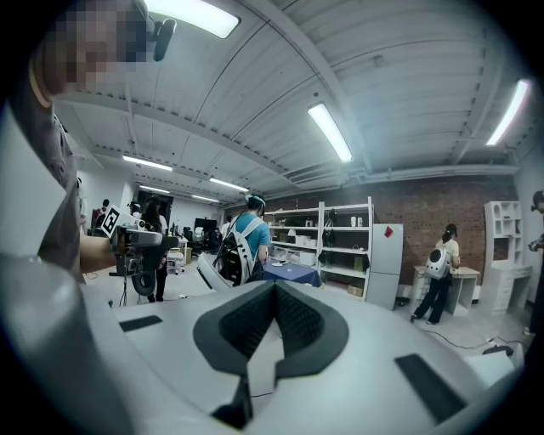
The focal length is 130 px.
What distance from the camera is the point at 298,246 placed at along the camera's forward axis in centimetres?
300.0

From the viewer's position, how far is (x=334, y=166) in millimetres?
2428

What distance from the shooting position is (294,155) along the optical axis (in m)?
2.53

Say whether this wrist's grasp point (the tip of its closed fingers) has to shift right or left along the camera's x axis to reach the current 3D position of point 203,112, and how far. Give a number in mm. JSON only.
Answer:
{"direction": "left", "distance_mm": 1076}

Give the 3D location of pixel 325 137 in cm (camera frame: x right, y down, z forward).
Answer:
(82.7, -137.0, 189.1)

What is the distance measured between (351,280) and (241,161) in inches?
146.96

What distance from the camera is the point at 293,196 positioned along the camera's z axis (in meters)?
4.12

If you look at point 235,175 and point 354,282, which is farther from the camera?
point 235,175

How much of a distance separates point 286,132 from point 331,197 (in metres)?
2.06

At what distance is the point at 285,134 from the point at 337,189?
198.4cm

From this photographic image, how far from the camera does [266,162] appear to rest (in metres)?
2.77

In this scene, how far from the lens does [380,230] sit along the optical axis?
6.081 ft

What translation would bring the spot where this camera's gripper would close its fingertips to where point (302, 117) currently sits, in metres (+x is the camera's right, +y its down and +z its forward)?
(0.381, -1.497, 1.449)

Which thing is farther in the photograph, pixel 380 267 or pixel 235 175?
pixel 235 175

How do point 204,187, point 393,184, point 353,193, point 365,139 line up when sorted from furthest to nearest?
1. point 204,187
2. point 353,193
3. point 393,184
4. point 365,139

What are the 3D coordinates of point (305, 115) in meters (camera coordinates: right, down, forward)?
(0.413, -1.450, 1.503)

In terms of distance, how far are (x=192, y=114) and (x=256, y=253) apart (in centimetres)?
223.1

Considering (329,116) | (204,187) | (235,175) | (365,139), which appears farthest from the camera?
(204,187)

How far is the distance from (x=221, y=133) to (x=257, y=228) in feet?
6.56

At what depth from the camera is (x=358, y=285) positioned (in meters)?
2.19

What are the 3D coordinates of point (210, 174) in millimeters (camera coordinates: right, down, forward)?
(-2079, -1381, 3705)

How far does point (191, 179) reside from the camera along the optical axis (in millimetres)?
4104

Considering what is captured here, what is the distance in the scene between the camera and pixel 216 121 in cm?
165.4

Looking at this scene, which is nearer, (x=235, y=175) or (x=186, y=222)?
(x=235, y=175)

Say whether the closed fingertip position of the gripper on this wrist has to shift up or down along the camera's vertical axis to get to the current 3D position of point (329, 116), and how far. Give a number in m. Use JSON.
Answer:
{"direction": "up", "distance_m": 1.145}

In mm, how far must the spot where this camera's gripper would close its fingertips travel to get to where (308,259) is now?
2756

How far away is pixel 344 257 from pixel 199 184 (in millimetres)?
5543
